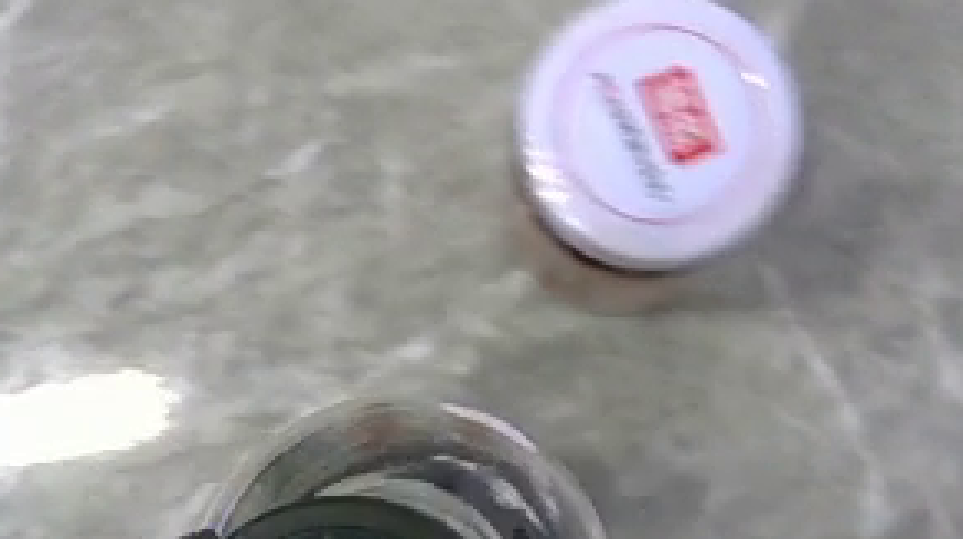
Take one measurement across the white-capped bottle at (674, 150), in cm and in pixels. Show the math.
Real span ≈ 6.2 cm
Edges: (517, 150), (799, 150)
Span in pixels = 799 - 517 = 282 px
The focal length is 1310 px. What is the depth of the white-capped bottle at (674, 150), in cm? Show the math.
Distance from the camera = focal length · real span / span in pixels = 1310 · 6.2 / 282 = 28.8 cm
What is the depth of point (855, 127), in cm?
38.2
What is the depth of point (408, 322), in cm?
38.3
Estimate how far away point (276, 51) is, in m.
0.39
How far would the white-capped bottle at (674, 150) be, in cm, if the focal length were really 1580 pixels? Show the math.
Distance from the camera = focal length · real span / span in pixels = 1580 · 6.2 / 282 = 34.7 cm
